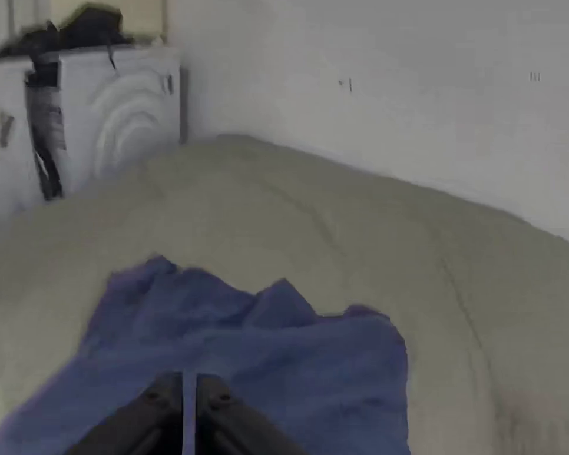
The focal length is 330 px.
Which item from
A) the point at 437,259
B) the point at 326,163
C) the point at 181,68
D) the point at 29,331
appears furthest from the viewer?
the point at 181,68

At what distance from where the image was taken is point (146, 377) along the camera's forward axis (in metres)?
0.304

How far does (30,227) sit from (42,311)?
0.255 meters

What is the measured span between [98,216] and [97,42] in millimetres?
548

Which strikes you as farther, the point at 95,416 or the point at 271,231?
the point at 271,231

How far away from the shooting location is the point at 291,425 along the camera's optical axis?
297mm

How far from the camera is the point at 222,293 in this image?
44.6 cm

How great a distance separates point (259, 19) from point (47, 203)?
0.959m

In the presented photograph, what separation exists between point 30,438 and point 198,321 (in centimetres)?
23.7

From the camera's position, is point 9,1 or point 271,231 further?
point 9,1

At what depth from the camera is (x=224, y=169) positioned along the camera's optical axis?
87.7cm

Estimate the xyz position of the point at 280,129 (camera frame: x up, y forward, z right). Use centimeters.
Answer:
(36.6, 122.8, -0.4)

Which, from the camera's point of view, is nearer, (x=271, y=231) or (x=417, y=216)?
(x=271, y=231)

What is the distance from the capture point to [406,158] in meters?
1.118

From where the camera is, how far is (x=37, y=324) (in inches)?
12.97

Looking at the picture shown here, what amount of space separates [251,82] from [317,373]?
109.8cm

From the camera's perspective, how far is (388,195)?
2.993 ft

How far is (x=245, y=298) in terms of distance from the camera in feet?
1.469

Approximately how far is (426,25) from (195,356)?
3.693 feet

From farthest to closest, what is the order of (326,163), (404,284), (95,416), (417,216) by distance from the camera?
(326,163) → (417,216) → (404,284) → (95,416)

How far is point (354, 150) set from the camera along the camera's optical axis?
3.841ft

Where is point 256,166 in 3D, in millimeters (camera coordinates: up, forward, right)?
(169, 927, -75)

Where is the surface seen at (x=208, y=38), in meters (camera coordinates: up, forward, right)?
(0.743, 1.154, -0.258)
